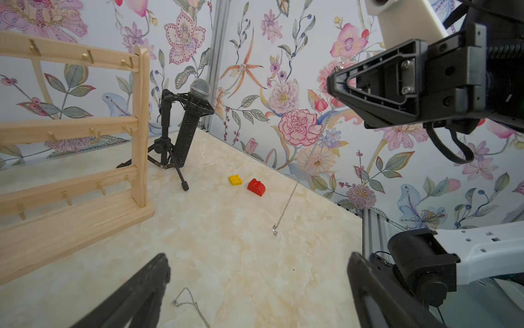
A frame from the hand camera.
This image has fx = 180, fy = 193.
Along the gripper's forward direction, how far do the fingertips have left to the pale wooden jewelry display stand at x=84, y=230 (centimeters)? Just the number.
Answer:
16
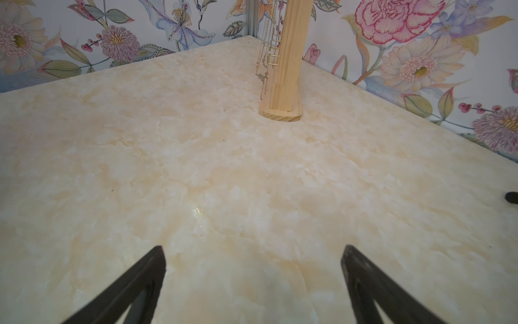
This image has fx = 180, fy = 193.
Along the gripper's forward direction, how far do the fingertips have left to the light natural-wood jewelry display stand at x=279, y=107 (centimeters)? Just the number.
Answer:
30
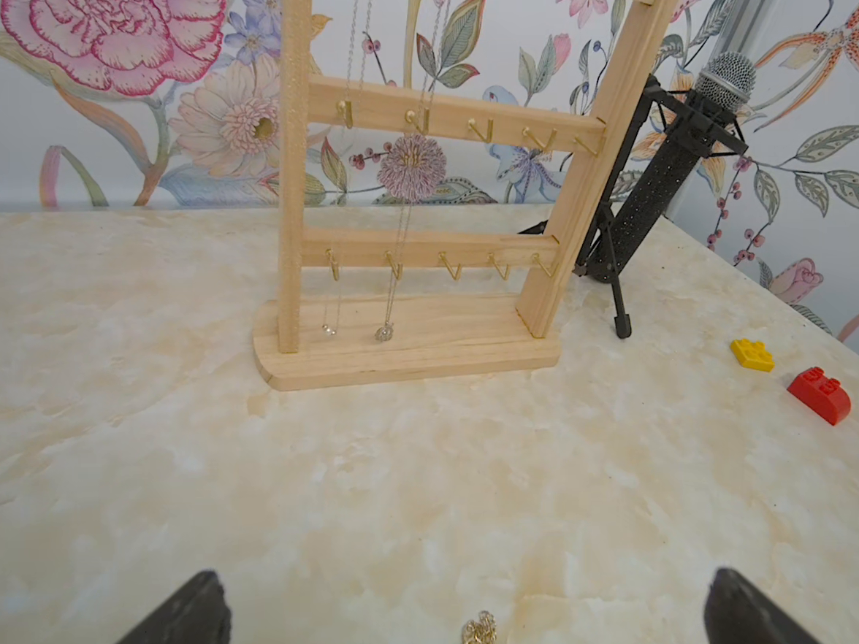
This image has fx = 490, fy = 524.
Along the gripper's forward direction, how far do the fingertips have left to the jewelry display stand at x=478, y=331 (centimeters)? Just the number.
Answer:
31
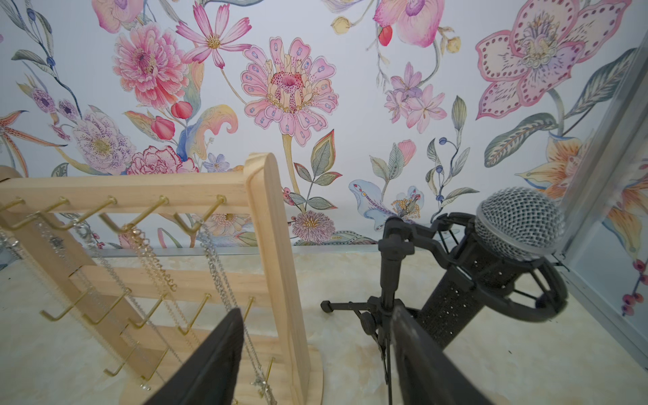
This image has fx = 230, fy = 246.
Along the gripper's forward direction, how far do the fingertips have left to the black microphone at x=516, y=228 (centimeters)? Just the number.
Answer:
8
